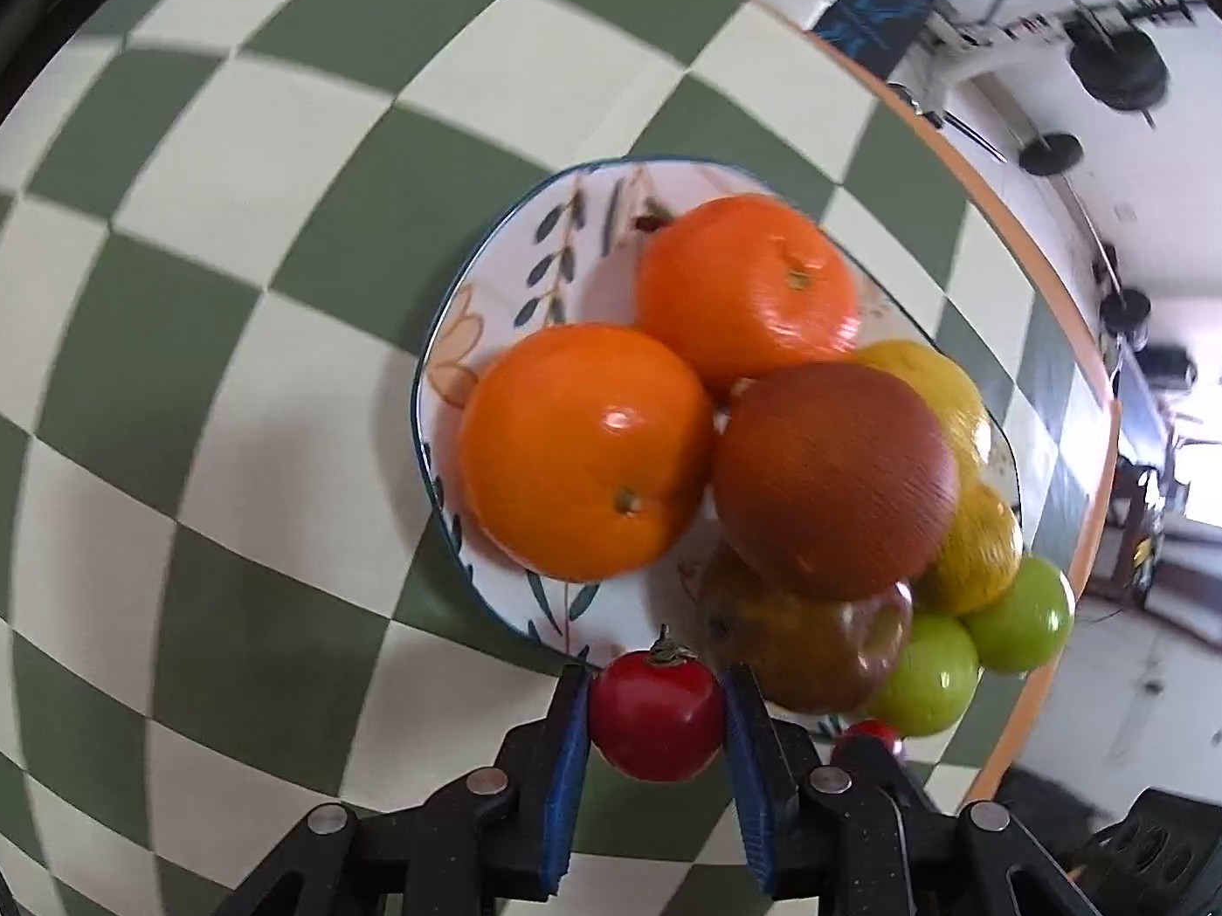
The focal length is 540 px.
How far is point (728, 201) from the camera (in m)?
0.119
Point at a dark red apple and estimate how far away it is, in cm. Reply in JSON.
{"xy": [797, 645], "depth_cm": 13.9}
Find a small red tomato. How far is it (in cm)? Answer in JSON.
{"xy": [658, 719], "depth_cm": 11.3}
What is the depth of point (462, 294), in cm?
11.8
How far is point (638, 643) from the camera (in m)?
0.166
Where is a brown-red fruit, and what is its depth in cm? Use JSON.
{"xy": [832, 471], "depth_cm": 9.6}
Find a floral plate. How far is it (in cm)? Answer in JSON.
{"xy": [509, 296], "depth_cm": 13.1}
